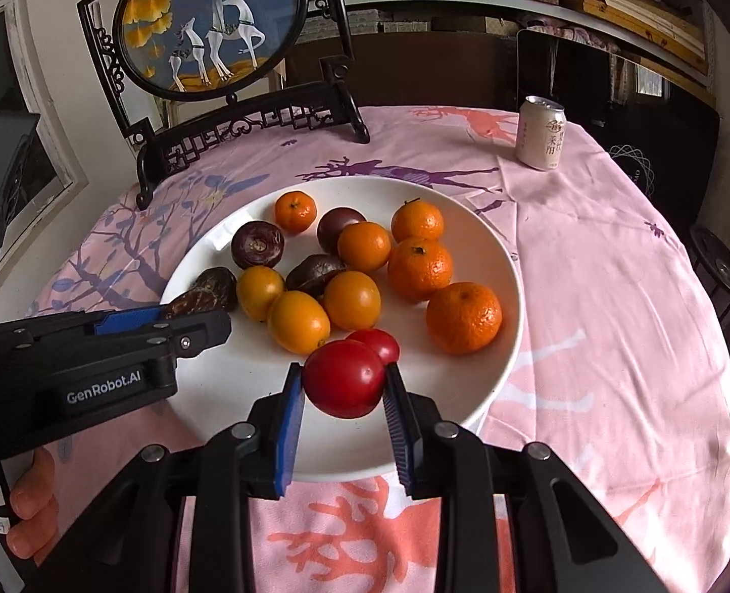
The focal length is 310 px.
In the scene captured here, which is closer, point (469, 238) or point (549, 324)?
point (549, 324)

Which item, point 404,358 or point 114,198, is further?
point 114,198

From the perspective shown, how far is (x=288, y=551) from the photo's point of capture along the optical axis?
12.3 centimetres

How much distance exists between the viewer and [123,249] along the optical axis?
0.331 meters

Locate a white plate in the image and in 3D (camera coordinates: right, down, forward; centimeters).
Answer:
(497, 261), at (9.3, -2.4, 20.3)

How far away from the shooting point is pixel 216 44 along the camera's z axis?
31.0 cm

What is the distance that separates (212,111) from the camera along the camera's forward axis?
392 mm

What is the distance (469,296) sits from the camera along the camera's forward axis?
0.555ft

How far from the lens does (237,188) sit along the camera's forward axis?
1.189ft

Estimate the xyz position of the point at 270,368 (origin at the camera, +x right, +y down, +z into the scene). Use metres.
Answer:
(-0.061, 0.047, 0.192)

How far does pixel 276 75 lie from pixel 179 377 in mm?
1203

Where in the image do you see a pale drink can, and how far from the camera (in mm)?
(542, 133), 299 mm

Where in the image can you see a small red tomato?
(382, 344)

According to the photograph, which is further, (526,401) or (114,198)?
(114,198)

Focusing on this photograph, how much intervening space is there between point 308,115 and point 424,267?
0.397 m

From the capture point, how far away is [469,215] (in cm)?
23.2

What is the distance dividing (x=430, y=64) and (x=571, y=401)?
42.80 inches

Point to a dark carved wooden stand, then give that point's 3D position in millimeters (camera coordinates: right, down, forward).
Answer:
[249,120], at (-184, -288, 424)

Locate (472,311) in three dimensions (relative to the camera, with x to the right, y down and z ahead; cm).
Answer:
(5.9, 0.8, 16.5)

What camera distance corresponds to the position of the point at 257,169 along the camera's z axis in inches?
15.65

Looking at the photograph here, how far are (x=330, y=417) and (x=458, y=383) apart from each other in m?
0.076
